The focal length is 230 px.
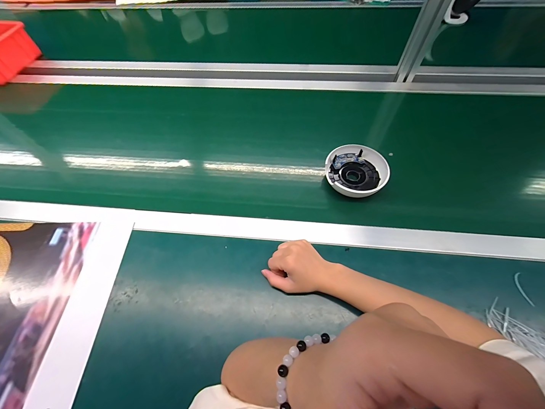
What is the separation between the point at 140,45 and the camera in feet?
4.591

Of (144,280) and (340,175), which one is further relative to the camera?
(340,175)

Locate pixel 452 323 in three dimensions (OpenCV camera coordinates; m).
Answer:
(0.224, 0.148, 0.287)

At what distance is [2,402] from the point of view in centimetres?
30.9

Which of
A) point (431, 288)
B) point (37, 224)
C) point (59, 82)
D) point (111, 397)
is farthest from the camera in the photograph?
point (59, 82)

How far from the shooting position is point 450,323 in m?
0.287

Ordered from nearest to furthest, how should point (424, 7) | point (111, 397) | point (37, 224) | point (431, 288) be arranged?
1. point (111, 397)
2. point (431, 288)
3. point (37, 224)
4. point (424, 7)

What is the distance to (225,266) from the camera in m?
0.390

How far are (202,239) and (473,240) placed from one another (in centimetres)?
47.0

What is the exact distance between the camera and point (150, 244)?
1.377 ft

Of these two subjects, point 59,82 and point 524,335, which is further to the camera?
point 59,82

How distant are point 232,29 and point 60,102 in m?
0.941

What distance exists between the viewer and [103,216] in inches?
17.78

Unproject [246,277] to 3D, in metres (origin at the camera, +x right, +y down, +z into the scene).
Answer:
(-0.042, 0.120, 0.378)

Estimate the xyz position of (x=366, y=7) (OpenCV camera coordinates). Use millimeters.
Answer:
(362, -759, 892)

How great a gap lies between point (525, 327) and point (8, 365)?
2.421 feet

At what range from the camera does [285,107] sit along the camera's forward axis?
0.718m

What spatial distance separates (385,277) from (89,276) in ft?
1.628

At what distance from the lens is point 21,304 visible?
372 mm

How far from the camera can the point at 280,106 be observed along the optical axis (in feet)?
2.355

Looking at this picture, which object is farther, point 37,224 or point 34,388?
point 37,224

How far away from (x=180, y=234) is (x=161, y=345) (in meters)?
0.175

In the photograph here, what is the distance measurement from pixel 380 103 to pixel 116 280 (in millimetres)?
813
